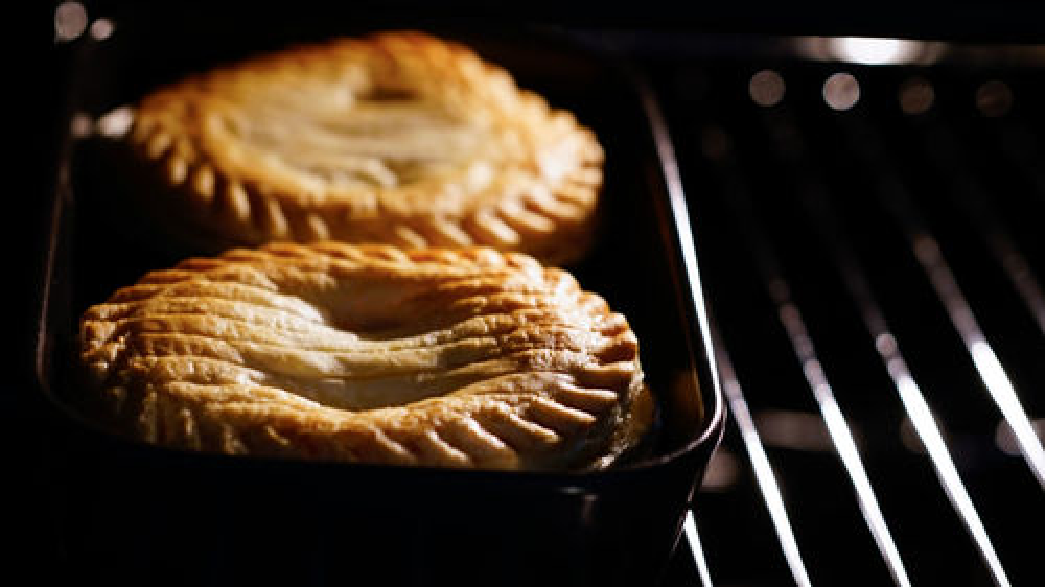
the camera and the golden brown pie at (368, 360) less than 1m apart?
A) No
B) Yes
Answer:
B
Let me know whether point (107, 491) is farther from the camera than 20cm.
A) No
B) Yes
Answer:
B
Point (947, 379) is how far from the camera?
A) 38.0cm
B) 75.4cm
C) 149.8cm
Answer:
B
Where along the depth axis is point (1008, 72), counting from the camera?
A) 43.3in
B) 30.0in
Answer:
B
